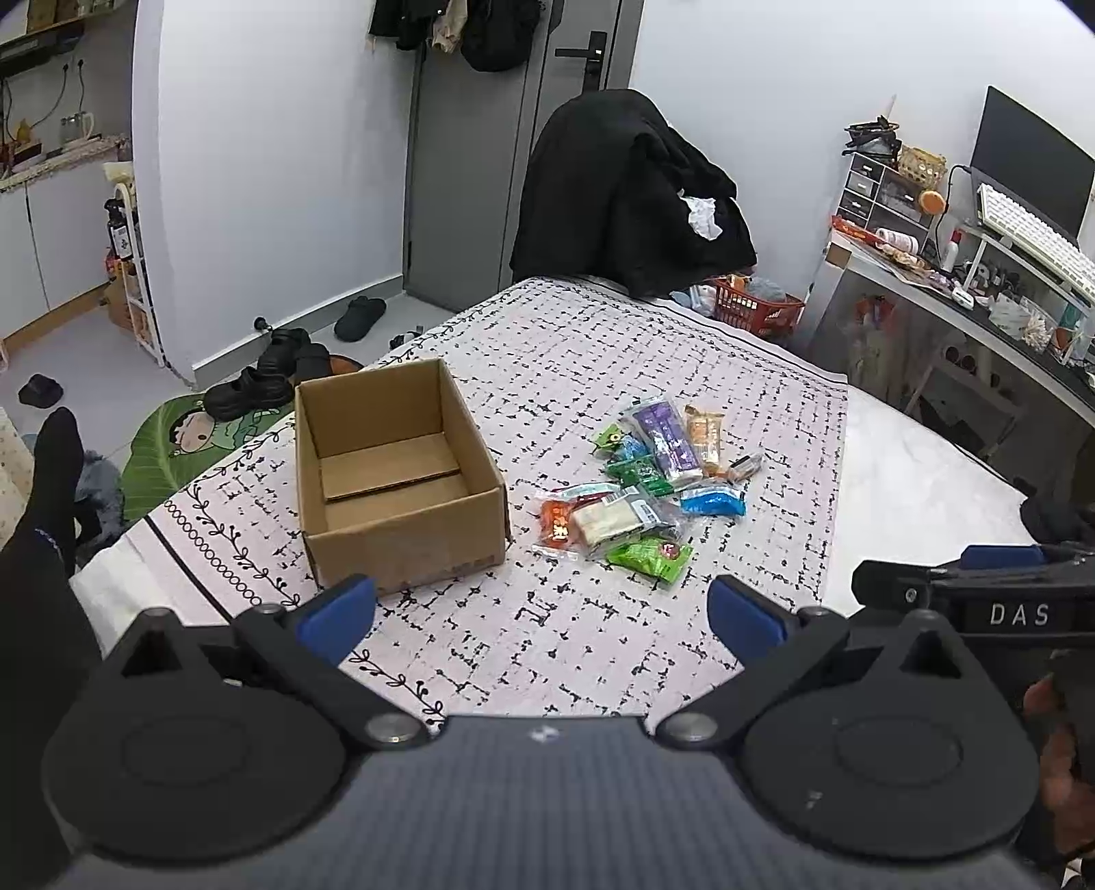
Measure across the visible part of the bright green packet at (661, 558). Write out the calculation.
Physical size: about 5.7 cm
Endpoints: (623, 545), (684, 566)
Apparent size = sqrt((684 - 623)^2 + (566 - 545)^2) = 65 px
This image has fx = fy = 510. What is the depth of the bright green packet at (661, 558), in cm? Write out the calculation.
Depth = focal length * physical size / apparent size = 510 * 5.7 / 65 = 44.7 cm
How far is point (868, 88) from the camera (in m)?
0.74
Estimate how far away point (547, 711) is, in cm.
32.9
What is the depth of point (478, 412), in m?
0.59
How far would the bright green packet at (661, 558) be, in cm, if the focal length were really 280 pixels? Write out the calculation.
Depth = focal length * physical size / apparent size = 280 * 5.7 / 65 = 24.6 cm
